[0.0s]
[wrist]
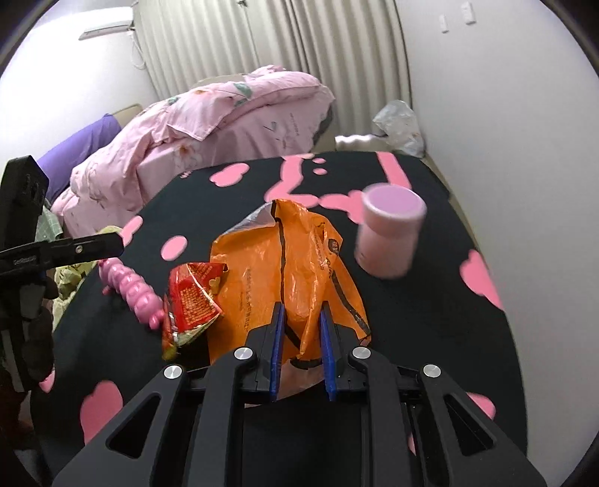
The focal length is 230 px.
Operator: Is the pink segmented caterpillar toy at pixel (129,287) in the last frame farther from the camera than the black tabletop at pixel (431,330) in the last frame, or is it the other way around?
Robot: the pink segmented caterpillar toy
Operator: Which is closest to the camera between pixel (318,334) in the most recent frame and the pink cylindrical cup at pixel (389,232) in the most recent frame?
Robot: pixel (318,334) in the most recent frame
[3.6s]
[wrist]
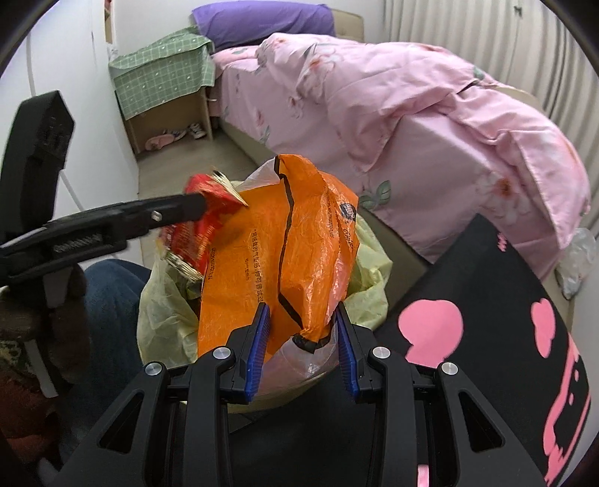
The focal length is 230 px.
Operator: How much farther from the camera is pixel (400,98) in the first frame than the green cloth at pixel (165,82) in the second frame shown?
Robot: 68.8 cm
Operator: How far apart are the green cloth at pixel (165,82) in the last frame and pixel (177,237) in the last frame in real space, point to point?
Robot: 142.7 cm
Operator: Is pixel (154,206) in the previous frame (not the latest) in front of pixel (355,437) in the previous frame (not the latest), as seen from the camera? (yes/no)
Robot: no
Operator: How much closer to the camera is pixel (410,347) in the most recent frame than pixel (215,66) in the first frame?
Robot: 154.0 cm
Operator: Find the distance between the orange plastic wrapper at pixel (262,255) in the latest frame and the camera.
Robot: 14.6 cm
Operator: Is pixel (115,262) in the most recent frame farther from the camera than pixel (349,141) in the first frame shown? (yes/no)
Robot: no
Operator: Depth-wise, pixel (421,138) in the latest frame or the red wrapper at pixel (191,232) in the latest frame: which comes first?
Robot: the red wrapper at pixel (191,232) in the latest frame
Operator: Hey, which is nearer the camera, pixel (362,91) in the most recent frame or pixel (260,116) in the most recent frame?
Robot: pixel (362,91) in the most recent frame
